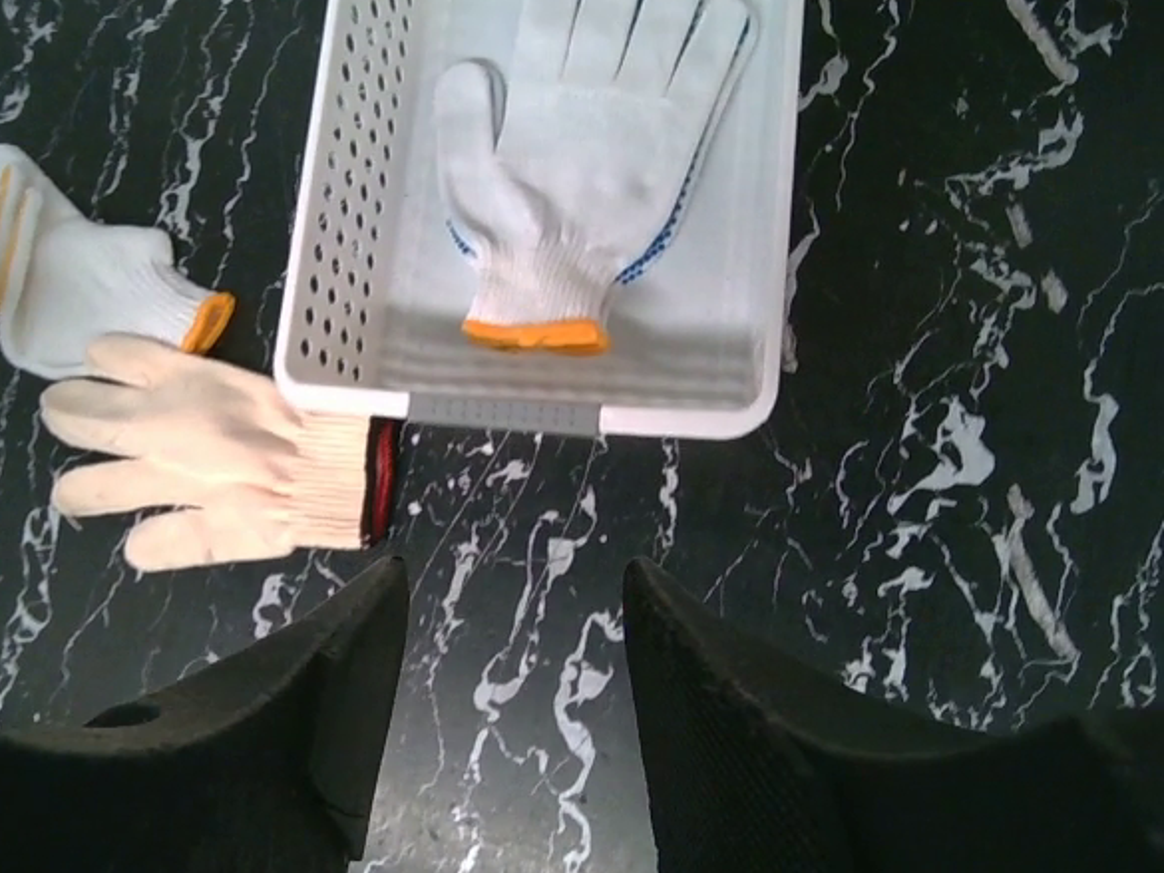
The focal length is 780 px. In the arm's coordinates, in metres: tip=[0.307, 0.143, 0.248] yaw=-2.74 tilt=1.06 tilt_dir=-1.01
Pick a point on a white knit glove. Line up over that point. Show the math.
White knit glove: at (269, 482)
Spot straight below the gripper: (650, 596)
Gap right in the image ≈ -0.197 m
Gap up in the image ≈ 0.059 m
Image right, in the arm's axes = (cos(yaw), sin(yaw)) = (cos(-2.74), sin(-2.74)) = (-0.920, -0.391)
Image up, in the arm's axes = (-sin(yaw), cos(yaw)) = (0.391, -0.920)
Move = gap right · image right + gap up · image up = -0.197 · (-0.920, -0.391) + 0.059 · (0.391, -0.920) = (0.204, 0.023) m
New position = tip + move = (0.307, 0.143) + (0.204, 0.023) = (0.511, 0.166) m
Length of the move = √(0.204² + 0.023²) = 0.205 m
Lined up before moving (within 0.02 m)? 0.205 ≥ 0.02, so no
